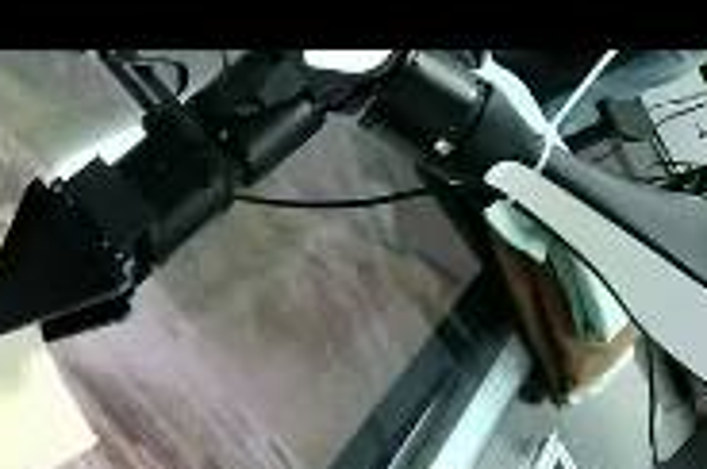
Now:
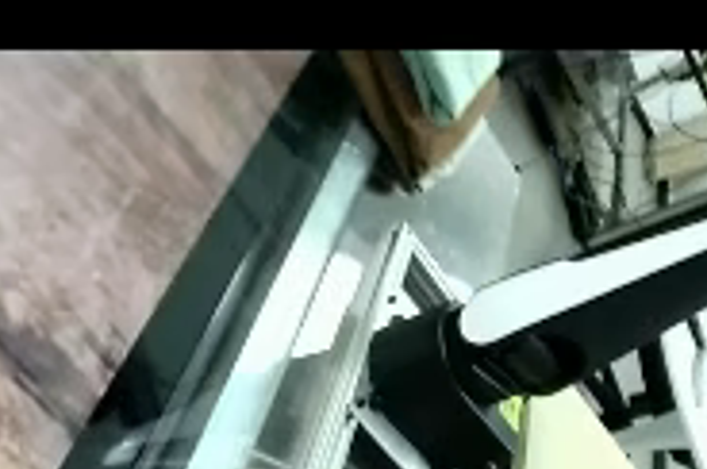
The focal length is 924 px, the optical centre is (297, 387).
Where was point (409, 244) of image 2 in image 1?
[555, 451]
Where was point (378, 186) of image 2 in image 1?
[529, 397]
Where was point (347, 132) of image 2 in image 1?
[506, 344]
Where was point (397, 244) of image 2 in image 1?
[545, 448]
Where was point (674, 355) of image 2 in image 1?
out of view
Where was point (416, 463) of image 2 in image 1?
out of view
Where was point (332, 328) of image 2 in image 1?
out of view
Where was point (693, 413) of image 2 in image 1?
out of view
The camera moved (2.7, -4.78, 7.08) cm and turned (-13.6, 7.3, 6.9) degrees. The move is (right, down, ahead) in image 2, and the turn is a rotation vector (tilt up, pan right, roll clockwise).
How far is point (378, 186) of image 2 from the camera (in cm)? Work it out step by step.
Same point in image 1: (529, 397)
Lens distortion: small
Without the rotation = (529, 397) rotated by (13.6, -7.3, -6.9) degrees = (398, 155)
Parallax in y = 155 - 186 = -31 px
Pixels from centre = 155 - 387 = -232 px
Depth = (focal length · move down - pixels from centre · move ahead) / parallax = (924 · (-4.78) - (-232) · 7.08) / (-31) = (-4416.72 - (-1642.56)) / (-31) = -2774.16 / (-31) = 89.5 cm
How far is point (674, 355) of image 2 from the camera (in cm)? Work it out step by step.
Same point in image 1: out of view, so can't triangulate
Depth ≈ 155.8 cm
